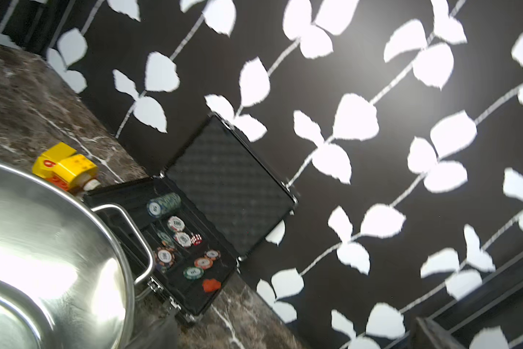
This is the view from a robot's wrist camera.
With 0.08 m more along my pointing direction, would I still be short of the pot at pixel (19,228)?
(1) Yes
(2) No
(1)
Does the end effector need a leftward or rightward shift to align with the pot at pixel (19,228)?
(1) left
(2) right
(1)
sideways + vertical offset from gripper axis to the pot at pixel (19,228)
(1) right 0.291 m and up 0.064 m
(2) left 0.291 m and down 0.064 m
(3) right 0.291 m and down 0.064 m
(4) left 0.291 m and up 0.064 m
(2)
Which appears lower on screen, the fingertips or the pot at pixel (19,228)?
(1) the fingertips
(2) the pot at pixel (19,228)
(1)
